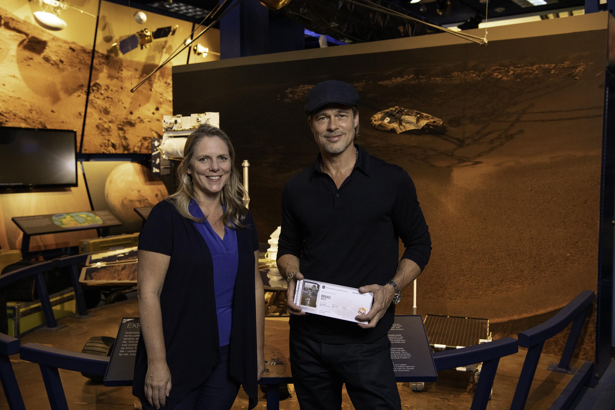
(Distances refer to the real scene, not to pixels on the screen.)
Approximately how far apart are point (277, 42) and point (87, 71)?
307 cm

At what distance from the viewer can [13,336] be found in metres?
4.65

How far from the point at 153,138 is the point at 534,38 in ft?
18.0

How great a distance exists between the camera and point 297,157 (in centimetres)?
550

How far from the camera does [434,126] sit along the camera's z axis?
15.3 feet

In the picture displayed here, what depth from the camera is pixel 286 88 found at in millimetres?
5488

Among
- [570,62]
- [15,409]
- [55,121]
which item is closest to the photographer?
[15,409]

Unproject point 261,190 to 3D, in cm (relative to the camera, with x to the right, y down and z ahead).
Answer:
(-55, -18, 576)

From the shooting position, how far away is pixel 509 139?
14.2 feet

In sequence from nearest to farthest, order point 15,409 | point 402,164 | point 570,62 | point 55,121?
point 15,409, point 570,62, point 402,164, point 55,121

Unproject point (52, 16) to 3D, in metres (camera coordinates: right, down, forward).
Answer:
(-3.44, -2.54, 6.48)

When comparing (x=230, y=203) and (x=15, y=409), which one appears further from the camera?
(x=15, y=409)

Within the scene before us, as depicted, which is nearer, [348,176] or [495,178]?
[348,176]

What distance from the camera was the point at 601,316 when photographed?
3.84m

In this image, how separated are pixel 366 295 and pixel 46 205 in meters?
6.87

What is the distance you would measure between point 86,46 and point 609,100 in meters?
7.25

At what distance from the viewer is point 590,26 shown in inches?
155

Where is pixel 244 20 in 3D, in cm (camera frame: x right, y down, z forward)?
(-80, -235, 613)

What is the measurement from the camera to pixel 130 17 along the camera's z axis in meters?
8.24

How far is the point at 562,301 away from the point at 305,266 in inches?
132

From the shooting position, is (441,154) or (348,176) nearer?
(348,176)

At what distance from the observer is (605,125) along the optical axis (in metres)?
3.91

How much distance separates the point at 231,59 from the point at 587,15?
3.75 m
